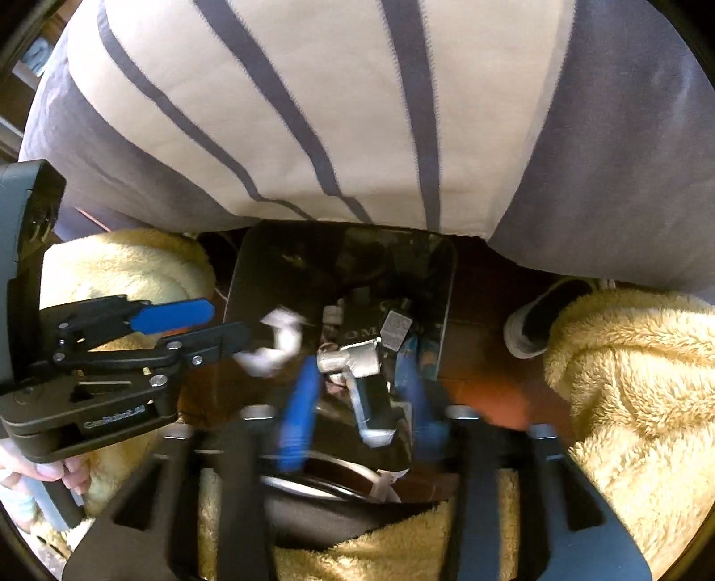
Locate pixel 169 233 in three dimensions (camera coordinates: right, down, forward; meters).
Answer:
(-0.269, -0.087, 0.323)

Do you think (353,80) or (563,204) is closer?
(353,80)

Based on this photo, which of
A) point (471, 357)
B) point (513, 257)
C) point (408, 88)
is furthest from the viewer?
point (471, 357)

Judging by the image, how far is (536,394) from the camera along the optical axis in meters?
0.355

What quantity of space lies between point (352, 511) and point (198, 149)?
29.8cm

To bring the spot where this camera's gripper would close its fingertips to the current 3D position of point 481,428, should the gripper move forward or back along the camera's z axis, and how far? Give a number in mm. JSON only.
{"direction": "back", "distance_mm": 65}

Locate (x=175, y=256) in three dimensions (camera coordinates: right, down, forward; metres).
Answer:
(-0.247, -0.052, 0.314)

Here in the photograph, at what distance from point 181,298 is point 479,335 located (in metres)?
0.439

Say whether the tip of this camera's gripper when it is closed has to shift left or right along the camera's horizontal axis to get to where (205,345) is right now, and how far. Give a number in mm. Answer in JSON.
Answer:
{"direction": "left", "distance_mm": 75}

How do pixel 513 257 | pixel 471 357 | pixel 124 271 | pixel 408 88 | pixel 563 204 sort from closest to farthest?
1. pixel 408 88
2. pixel 563 204
3. pixel 513 257
4. pixel 124 271
5. pixel 471 357

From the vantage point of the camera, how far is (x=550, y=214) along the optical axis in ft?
0.351

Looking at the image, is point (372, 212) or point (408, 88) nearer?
point (408, 88)

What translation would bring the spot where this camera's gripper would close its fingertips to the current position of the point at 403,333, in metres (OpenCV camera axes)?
(0.064, 0.018, 0.249)

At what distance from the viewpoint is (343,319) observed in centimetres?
41.3

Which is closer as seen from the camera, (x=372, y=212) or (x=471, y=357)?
(x=372, y=212)

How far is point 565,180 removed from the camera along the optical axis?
8.0cm

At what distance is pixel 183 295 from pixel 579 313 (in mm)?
483

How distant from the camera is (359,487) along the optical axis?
290mm

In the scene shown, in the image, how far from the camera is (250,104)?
0.080 m

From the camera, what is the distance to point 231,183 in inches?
5.73

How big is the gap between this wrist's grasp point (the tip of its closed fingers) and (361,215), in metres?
0.094

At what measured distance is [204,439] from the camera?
6.7 cm

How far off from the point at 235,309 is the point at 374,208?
159mm

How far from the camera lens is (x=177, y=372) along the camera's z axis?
95 millimetres

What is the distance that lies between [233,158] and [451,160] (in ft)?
0.341

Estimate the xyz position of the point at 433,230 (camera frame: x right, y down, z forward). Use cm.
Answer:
(5.1, -4.2, 17.5)
